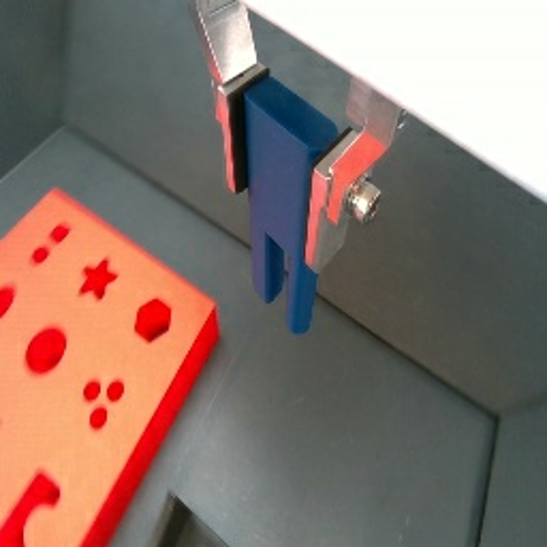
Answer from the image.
<question>Depth-wise, pixel (x=105, y=473) or pixel (x=167, y=488): which comes first?</question>
<answer>Pixel (x=105, y=473) is nearer.</answer>
<question>Estimate the distance between the camera and pixel (x=293, y=353). Give it in millimetres.</question>
<answer>Looks like 357 mm.</answer>
<question>Please tell me the depth of pixel (x=148, y=88) as seen from the camera. Give it in millimetres.</question>
<answer>435 mm from the camera.</answer>
